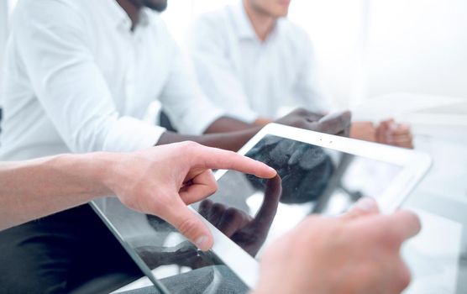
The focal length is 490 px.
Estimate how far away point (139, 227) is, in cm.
55.6
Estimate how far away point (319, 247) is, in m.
0.35
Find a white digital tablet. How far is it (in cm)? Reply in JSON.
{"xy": [301, 189], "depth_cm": 48.2}
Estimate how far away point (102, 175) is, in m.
0.52
